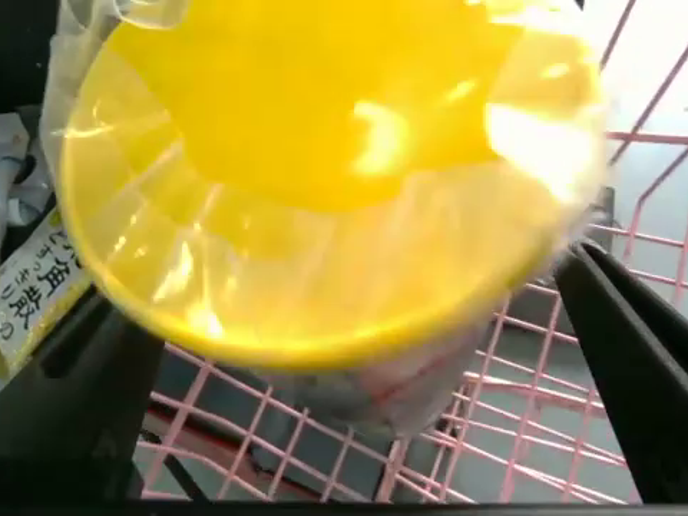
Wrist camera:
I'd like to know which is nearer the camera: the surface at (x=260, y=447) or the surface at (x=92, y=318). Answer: Of the surface at (x=92, y=318) and the surface at (x=260, y=447), the one nearer the lens is the surface at (x=92, y=318).
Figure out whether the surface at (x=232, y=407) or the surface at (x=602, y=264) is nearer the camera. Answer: Comparing the surface at (x=602, y=264) with the surface at (x=232, y=407), the nearer to the camera is the surface at (x=602, y=264).
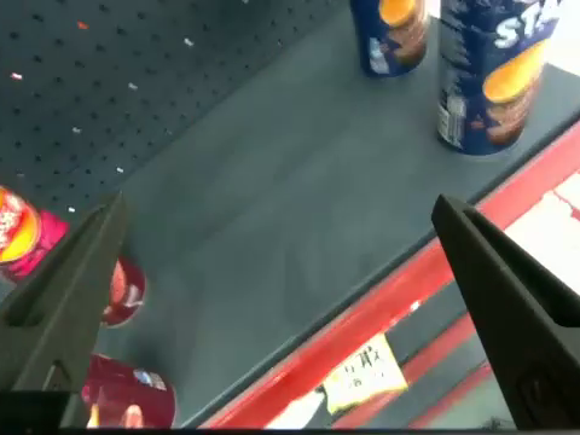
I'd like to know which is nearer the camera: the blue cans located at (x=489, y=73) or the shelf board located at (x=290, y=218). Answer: Of the shelf board located at (x=290, y=218) and the blue cans located at (x=489, y=73), the one nearer the lens is the blue cans.
